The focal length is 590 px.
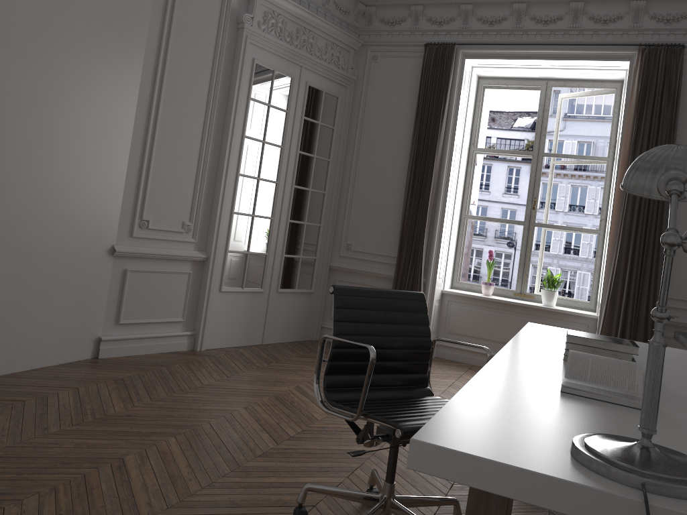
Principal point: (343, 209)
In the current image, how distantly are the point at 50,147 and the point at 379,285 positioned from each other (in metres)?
3.38

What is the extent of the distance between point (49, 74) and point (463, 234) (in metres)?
4.41

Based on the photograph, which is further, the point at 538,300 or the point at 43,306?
the point at 538,300

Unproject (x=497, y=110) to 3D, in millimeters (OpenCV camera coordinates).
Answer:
(2380, -1532, 9167)

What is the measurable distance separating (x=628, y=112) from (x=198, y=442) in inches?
173

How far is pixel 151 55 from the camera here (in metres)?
4.41

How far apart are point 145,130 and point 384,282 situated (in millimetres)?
2790

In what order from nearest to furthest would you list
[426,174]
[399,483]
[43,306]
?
[399,483]
[43,306]
[426,174]

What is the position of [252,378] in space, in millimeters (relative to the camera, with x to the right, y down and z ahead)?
(-656, 1221, 4277)

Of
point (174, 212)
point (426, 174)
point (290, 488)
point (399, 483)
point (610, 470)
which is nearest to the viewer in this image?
point (610, 470)

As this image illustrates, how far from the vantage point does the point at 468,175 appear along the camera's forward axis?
6.43 meters

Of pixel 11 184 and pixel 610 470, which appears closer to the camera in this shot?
pixel 610 470

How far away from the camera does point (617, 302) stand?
16.6 ft

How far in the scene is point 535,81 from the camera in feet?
20.5

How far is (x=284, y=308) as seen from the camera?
569 cm

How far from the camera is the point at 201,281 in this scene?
16.2 feet

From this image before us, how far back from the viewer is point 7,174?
3.46 meters

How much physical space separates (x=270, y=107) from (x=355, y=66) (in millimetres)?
1400

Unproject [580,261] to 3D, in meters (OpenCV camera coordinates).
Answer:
(3.44, 0.75, 8.59)

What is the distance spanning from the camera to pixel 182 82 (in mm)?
4645

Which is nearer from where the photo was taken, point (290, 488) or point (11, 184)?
point (290, 488)

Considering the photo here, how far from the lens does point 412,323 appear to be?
8.16 ft

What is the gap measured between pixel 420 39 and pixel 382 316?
14.1 feet
